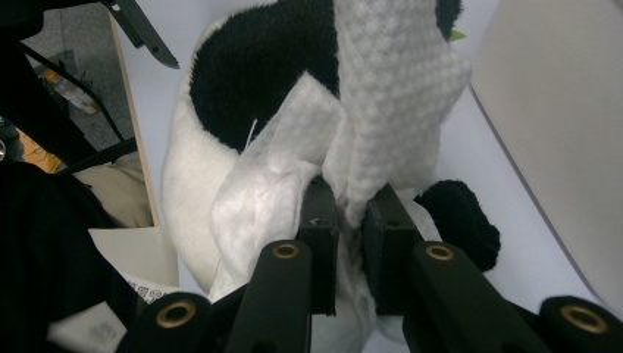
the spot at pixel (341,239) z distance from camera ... 94 mm
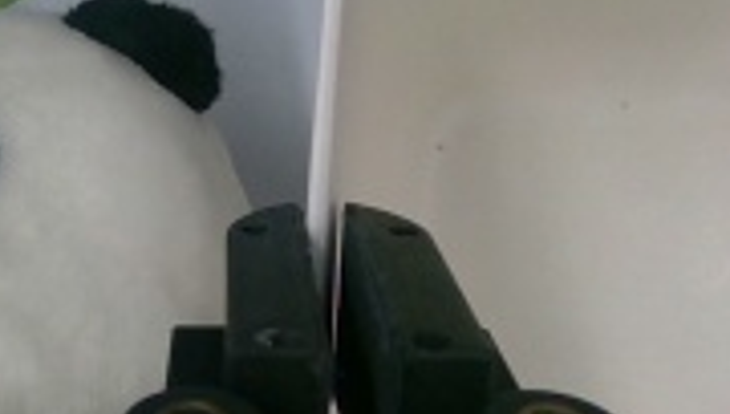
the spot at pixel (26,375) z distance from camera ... 147 mm
